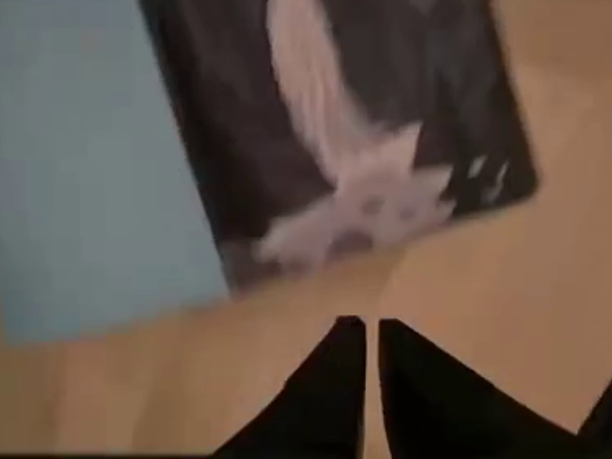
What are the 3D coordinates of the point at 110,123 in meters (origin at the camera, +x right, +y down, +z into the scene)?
(-0.102, -0.055, 0.281)

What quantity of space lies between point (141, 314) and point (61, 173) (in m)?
0.087

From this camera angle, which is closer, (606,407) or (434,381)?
(434,381)

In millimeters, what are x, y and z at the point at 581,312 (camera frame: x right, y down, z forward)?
(137, 41, 256)

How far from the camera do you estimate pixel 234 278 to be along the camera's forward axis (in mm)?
279

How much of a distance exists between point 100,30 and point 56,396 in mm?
203

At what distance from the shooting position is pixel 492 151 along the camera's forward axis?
0.255m

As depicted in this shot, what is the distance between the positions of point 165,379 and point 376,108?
7.22 inches

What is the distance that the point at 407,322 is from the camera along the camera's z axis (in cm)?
26.9

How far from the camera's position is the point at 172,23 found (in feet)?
0.890

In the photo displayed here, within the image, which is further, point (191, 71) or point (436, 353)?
point (191, 71)

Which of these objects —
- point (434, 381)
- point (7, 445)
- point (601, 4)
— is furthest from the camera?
point (7, 445)

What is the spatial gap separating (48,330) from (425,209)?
21.8 cm

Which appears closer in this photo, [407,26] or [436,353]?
[436,353]

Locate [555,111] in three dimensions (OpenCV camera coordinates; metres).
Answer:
(0.119, -0.056, 0.250)

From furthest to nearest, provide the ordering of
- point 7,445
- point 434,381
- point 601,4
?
point 7,445 > point 601,4 > point 434,381

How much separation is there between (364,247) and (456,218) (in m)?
0.048

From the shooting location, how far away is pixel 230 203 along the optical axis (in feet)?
0.904

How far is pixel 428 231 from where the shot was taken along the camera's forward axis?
0.263m

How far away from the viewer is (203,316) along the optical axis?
0.931 ft

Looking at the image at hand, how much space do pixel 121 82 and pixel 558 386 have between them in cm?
27.3

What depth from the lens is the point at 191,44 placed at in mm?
271

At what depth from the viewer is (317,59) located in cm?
26.2
